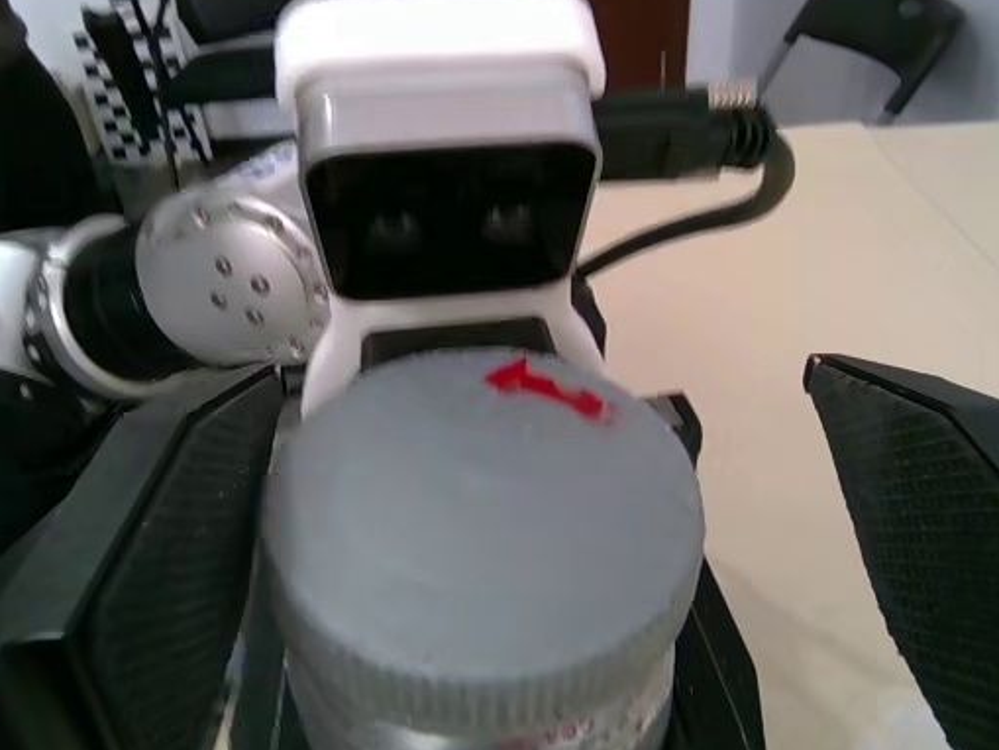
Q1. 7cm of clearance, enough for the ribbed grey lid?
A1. yes

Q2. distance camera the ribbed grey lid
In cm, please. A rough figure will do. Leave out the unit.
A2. 7

